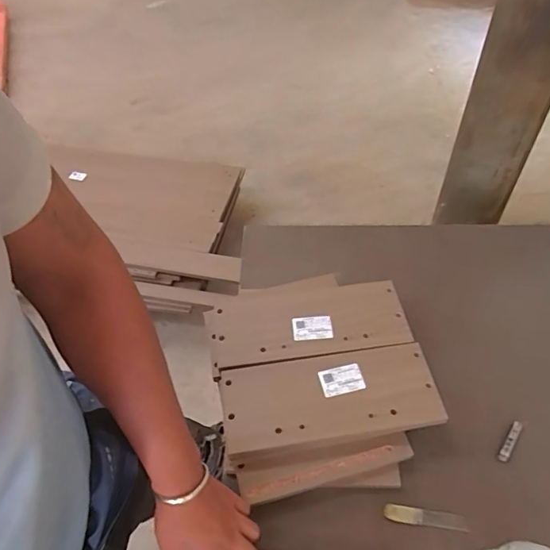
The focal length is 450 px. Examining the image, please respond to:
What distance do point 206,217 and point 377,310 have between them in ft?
2.955

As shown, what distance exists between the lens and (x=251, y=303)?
729 mm

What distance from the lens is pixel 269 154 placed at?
2.030 metres

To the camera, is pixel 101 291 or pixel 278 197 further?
pixel 278 197

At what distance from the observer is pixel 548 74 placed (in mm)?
847

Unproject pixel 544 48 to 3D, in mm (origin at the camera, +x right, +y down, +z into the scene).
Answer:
(503, -423, 820)

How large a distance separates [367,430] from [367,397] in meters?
0.045

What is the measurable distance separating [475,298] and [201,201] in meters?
1.002

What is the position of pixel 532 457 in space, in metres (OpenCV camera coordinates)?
(0.364, 0.257, 0.624)

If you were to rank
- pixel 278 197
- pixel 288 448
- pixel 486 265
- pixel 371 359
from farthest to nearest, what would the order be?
pixel 278 197 → pixel 486 265 → pixel 371 359 → pixel 288 448

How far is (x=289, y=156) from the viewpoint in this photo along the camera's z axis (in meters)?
2.017

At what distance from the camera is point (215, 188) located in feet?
5.107

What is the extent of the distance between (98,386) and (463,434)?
52.0cm

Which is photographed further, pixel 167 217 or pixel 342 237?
pixel 167 217

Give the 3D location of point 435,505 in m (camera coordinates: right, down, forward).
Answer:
(0.215, 0.308, 0.595)

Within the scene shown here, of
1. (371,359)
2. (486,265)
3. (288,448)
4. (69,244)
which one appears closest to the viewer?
(69,244)

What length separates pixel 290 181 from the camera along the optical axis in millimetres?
1917

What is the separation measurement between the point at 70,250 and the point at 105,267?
34 millimetres

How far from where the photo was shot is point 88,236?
1.260 feet

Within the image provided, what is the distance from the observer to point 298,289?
2.449 ft

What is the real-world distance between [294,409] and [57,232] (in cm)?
39.2

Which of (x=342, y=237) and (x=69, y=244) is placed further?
(x=342, y=237)

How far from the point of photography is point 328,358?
658mm
